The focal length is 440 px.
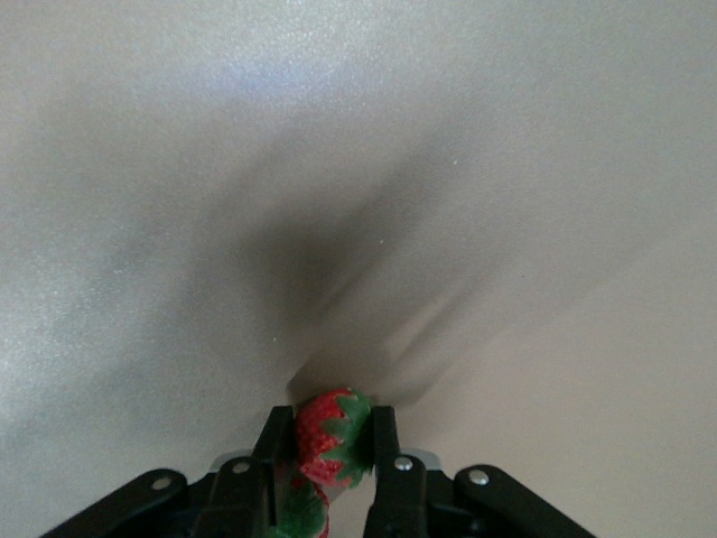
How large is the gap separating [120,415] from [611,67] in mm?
200

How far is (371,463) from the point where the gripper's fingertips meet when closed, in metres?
0.023

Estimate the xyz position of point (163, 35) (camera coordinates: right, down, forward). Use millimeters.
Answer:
(-52, -62, 113)

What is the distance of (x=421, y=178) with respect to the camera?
0.457 ft

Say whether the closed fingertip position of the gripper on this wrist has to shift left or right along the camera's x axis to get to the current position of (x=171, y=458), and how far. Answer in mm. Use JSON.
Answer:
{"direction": "left", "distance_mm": 60}

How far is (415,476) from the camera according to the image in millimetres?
111

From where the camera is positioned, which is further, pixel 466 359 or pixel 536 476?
pixel 536 476

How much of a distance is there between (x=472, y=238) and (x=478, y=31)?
63 millimetres

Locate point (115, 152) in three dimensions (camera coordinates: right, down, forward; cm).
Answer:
(-7.0, -3.3, 12.2)

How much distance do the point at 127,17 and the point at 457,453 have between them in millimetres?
189

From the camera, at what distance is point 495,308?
0.528ft

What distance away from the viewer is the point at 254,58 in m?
0.119

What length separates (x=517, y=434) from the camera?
7.26 inches

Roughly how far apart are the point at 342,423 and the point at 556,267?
0.311ft

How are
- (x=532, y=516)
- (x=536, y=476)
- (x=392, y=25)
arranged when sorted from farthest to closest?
(x=536, y=476), (x=392, y=25), (x=532, y=516)

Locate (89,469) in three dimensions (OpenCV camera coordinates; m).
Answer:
(-0.099, 0.072, 0.156)

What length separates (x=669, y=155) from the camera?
0.488 feet

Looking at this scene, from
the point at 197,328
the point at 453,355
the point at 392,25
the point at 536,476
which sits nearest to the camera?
the point at 392,25

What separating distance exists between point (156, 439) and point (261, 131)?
116 millimetres

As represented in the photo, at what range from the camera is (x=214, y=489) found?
0.107m

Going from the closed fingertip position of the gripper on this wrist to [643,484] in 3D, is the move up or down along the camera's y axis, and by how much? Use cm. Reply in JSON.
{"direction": "down", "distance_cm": 4.4}

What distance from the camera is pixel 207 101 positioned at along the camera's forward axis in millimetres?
121

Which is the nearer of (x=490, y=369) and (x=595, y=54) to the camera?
(x=595, y=54)

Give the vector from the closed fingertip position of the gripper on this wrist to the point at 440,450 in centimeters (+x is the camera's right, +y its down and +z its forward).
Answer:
(4.4, 1.5, 1.7)

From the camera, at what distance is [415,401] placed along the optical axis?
0.170 m

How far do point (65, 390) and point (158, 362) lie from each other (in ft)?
0.106

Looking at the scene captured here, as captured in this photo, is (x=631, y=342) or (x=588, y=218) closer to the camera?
(x=588, y=218)
